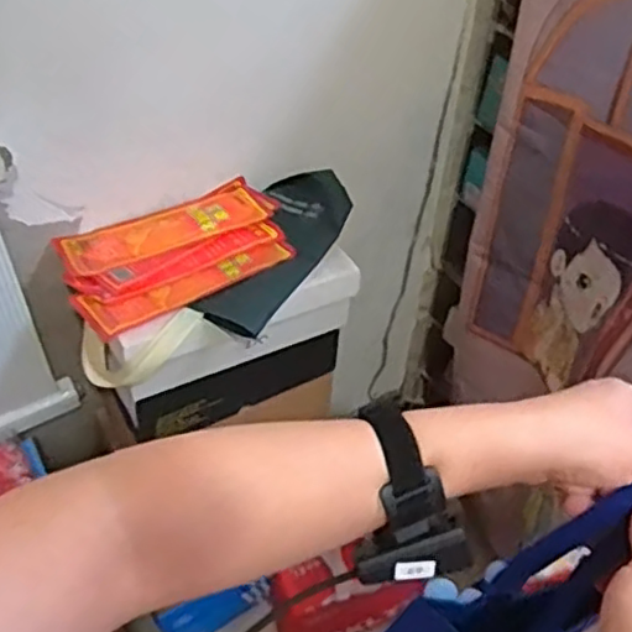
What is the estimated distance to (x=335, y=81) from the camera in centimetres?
115.6

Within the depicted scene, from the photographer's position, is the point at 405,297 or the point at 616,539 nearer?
the point at 616,539

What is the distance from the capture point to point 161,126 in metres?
1.028

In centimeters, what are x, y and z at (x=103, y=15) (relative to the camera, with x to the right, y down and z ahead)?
(-24.4, -34.5, 88.6)

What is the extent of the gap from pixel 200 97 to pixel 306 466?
0.735 m

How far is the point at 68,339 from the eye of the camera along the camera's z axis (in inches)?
44.80

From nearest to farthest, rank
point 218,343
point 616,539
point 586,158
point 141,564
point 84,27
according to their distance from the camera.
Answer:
point 141,564
point 616,539
point 84,27
point 218,343
point 586,158

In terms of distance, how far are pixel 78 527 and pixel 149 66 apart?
73.9 centimetres

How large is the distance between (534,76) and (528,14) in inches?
3.29

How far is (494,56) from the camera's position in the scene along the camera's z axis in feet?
4.106

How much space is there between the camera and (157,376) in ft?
3.195

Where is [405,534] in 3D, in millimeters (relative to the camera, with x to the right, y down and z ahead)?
(53, 129, 455)

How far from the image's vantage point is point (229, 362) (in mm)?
1044

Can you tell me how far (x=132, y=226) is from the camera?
41.73 inches

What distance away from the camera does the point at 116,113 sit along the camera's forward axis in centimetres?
98.2

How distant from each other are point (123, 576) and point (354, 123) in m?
0.968

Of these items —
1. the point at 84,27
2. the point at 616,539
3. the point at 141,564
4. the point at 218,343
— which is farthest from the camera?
the point at 218,343

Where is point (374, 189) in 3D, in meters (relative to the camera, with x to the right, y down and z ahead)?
(0.102, -0.222, 1.354)

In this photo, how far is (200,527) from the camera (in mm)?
389

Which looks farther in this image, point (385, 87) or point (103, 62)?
point (385, 87)

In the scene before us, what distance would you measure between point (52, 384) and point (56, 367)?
36mm

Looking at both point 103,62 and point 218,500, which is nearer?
point 218,500

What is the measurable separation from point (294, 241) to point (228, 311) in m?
0.158
